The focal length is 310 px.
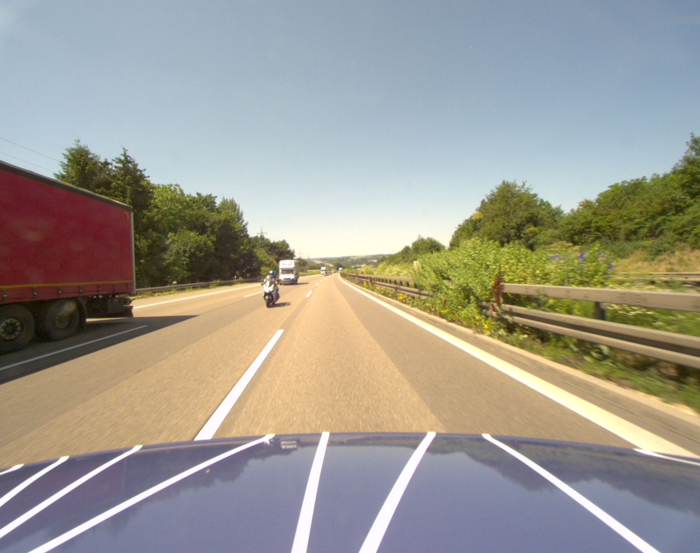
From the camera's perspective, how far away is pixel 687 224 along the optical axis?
2746cm

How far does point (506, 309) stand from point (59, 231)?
10.4 m

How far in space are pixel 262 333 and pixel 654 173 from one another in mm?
67334

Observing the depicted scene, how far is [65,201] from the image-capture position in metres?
7.47

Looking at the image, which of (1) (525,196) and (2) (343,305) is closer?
(2) (343,305)

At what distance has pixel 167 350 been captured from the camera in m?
6.70

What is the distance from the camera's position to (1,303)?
19.0 feet

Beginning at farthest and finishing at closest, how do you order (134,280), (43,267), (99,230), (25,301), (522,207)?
(522,207), (134,280), (99,230), (43,267), (25,301)

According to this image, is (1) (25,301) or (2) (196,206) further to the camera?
(2) (196,206)

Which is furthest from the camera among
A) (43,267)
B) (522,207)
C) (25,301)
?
(522,207)

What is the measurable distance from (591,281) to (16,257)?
1225 centimetres

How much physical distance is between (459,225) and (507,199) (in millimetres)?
13568

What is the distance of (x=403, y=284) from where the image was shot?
1723 cm

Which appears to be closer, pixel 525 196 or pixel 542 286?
pixel 542 286

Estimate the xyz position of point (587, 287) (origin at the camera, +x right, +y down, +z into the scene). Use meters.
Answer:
(5.24, 0.25, 7.40)

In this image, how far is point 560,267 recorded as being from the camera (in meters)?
6.83

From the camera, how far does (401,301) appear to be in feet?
44.8

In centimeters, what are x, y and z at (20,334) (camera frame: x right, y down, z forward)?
(-734, 129, 639)

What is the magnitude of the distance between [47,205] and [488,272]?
34.5ft

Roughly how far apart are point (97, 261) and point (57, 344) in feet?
8.15

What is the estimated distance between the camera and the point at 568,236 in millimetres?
44336

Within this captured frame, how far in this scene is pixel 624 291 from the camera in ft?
21.9

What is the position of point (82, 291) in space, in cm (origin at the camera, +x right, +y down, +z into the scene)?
(-726, 40, 790)
